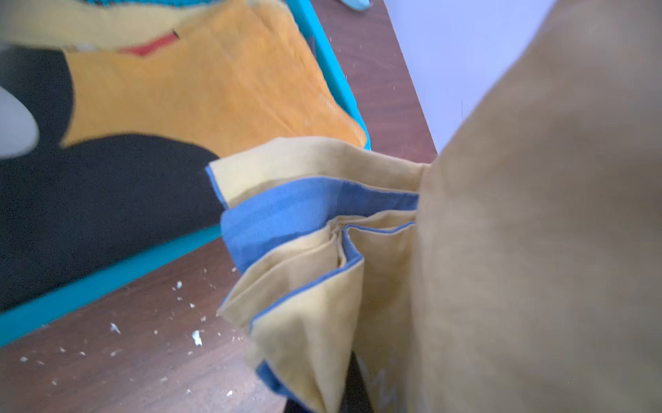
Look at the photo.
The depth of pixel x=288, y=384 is 0.066 m.
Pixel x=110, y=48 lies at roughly 0.196 m from the camera.
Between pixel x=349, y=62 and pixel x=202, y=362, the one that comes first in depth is pixel x=202, y=362.
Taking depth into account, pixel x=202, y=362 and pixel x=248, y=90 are 0.262 m apart.
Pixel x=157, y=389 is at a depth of 0.213 m.
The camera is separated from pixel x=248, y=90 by 0.226 m.
